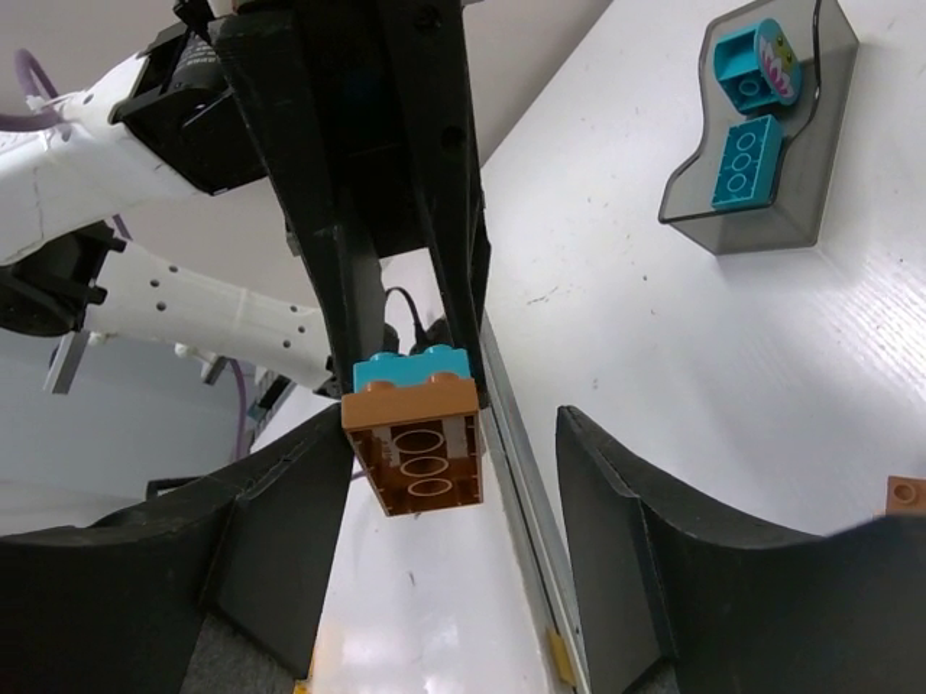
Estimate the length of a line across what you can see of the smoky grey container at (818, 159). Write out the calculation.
True span ≈ 8.9 cm
Edges: (704, 112), (838, 141)
Span in the image = √((838 − 704)² + (141 − 112)²) = 137 px
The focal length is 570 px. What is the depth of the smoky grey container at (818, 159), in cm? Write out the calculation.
Depth = focal length × true span ÷ span in the image = 570 × 8.9 ÷ 137 = 37.0 cm
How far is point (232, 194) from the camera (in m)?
0.711
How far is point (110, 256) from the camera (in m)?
0.426
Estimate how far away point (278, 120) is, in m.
0.155
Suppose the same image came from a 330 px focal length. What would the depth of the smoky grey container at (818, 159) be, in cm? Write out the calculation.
Depth = focal length × true span ÷ span in the image = 330 × 8.9 ÷ 137 = 21.4 cm
